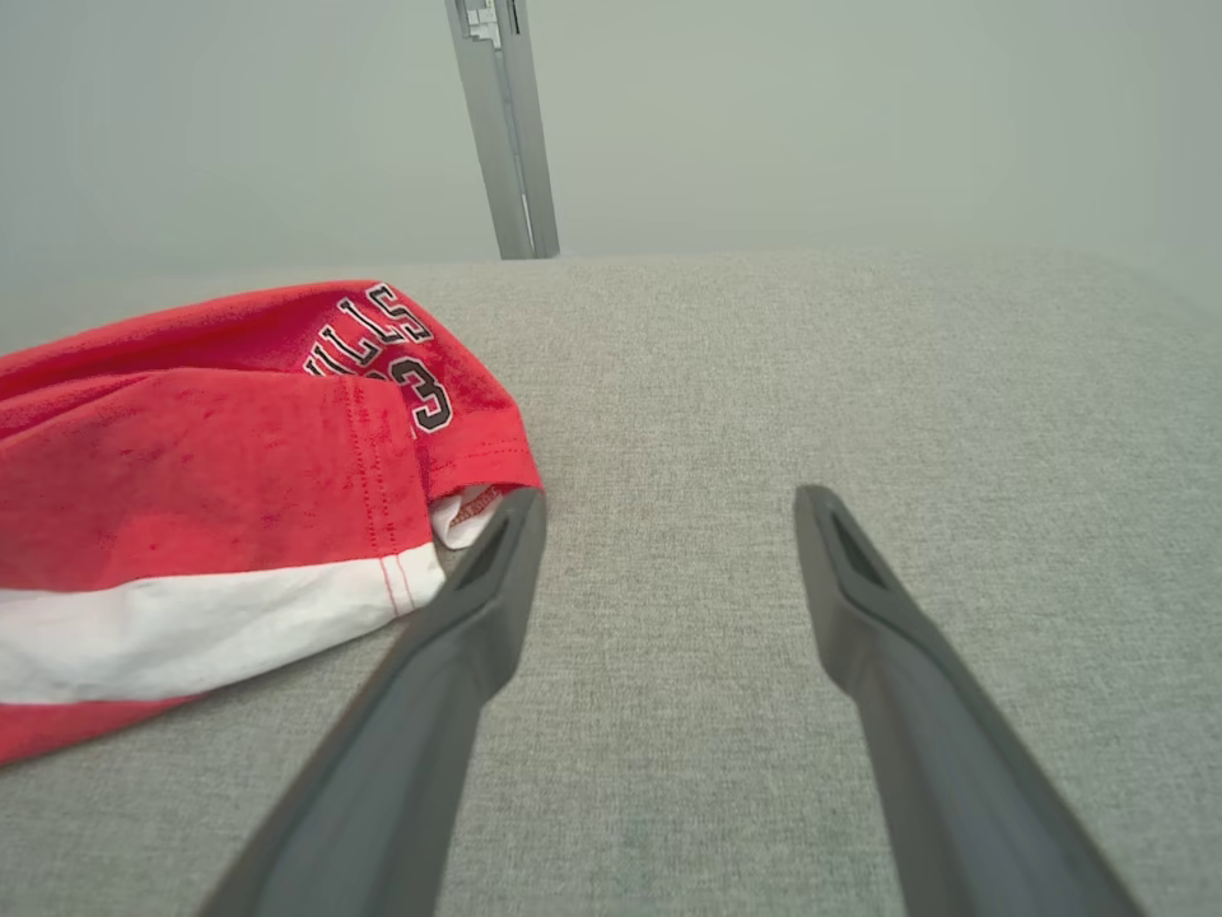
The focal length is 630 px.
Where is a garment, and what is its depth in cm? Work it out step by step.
Pixel: (135, 507)
Endpoints: (89, 331), (204, 691)
Span in the image = sqrt((204 - 89)**2 + (691 - 331)**2) = 378 px
Physical span ~ 10.8 cm
Distance from the camera = focal length * physical span / span in the image = 630 * 10.8 / 378 = 18.0 cm
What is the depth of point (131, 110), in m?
0.609
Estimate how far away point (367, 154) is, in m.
0.640
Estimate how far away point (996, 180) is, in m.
0.653
